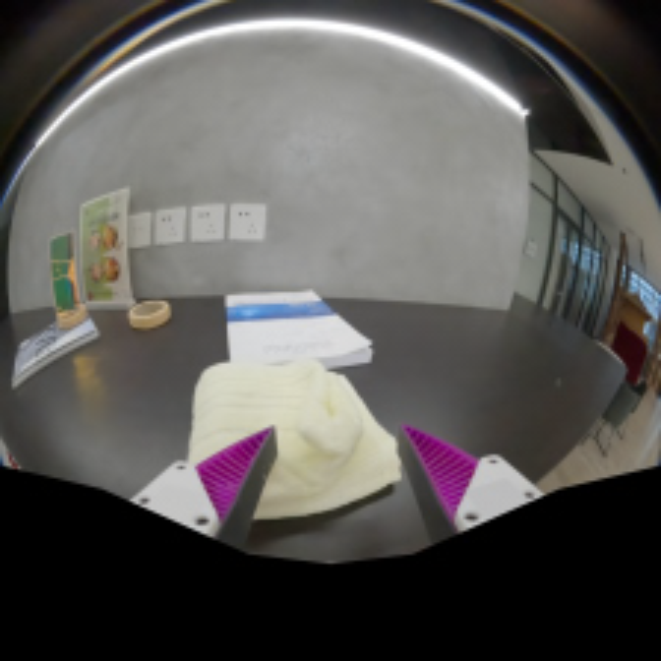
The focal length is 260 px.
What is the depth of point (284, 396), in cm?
23.4
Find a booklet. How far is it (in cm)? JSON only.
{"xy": [272, 329], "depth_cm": 43.3}
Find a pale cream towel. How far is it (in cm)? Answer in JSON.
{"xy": [331, 450], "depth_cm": 17.9}
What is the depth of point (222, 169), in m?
0.48
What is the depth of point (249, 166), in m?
0.50
